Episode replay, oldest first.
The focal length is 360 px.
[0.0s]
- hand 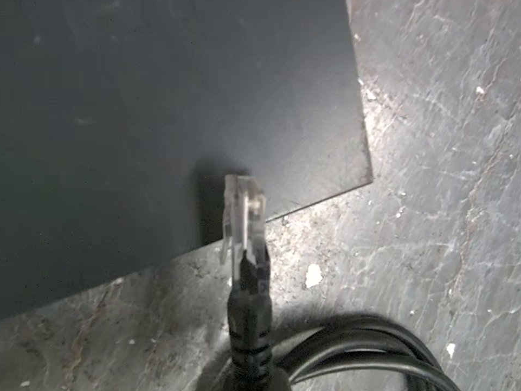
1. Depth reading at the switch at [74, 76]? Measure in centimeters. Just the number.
6.9
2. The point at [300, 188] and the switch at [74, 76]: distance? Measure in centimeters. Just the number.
5.3
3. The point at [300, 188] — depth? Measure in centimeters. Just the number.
8.8
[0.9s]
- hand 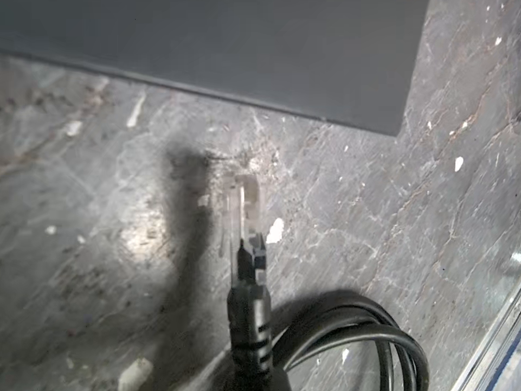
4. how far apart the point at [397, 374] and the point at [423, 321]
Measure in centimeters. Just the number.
3.0
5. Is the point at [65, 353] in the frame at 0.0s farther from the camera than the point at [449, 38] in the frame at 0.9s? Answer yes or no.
No
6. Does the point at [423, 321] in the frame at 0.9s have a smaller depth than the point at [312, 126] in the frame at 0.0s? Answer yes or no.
No
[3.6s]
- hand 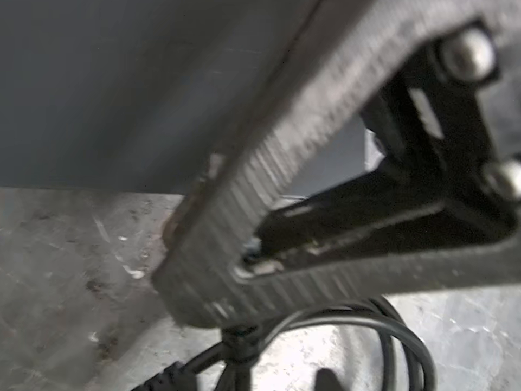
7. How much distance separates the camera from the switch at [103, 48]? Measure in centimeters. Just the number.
13.4
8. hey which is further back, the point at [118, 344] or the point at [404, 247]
point at [118, 344]
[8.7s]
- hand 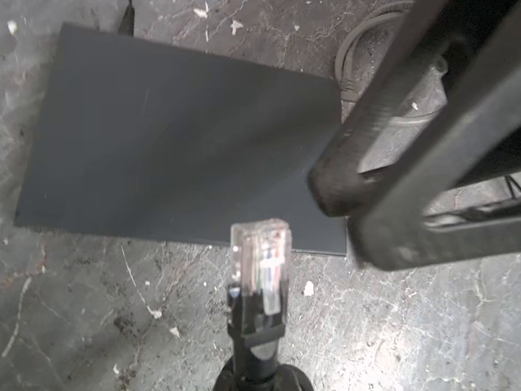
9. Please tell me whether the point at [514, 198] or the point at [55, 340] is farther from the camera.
point at [55, 340]
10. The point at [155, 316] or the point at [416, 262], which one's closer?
point at [416, 262]
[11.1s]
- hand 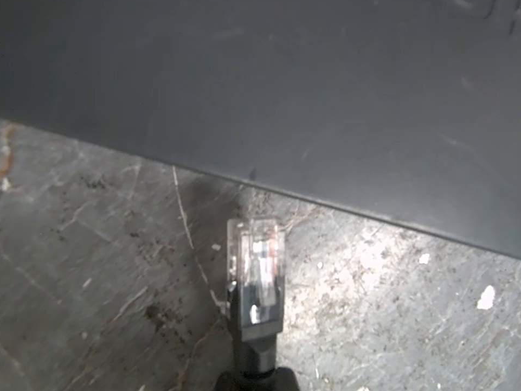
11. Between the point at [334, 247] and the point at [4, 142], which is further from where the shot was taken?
point at [334, 247]
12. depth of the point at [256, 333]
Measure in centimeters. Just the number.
8.2
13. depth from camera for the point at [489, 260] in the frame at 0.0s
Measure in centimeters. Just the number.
14.6
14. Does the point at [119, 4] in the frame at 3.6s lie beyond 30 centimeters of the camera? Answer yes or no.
No
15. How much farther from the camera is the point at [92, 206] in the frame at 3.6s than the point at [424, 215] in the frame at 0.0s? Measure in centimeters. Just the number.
2.0
